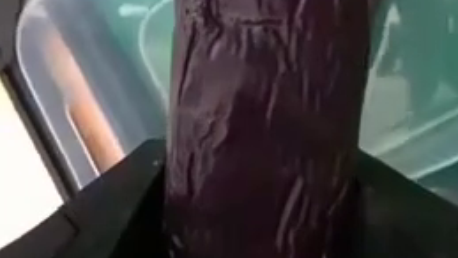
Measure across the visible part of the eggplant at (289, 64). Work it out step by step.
Actual size ≈ 2.7 cm
Opposite edges: (171, 58), (367, 69)
Apparent size = √((367 - 171)² + (69 - 58)²) = 196 px
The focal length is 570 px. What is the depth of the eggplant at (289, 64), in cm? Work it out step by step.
Depth = focal length · actual size / apparent size = 570 · 2.7 / 196 = 7.9 cm
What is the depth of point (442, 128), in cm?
22.0
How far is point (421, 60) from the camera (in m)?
0.222
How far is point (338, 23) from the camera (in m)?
0.076
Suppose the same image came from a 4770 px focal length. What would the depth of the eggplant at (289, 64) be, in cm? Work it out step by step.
Depth = focal length · actual size / apparent size = 4770 · 2.7 / 196 = 65.7 cm
